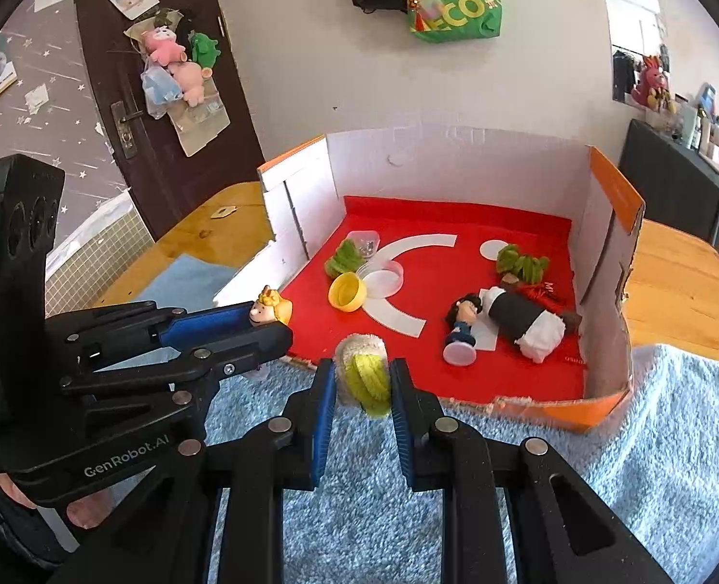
Which is more close to camera, point (x=324, y=75) or point (x=308, y=322)? Tell me briefly. Point (x=308, y=322) sits closer.
From where this photo was taken, how far away is point (x=303, y=55) in cm? Tell me briefly. It's roughly 104.1 cm from the lens.
Give me the depth of point (x=212, y=331). (Unit: cm) Tell me briefly. 13.9 cm, roughly.
Need the closer of point (x=279, y=481) and point (x=354, y=62) to the camera. Tell me briefly. Point (x=279, y=481) is nearer.
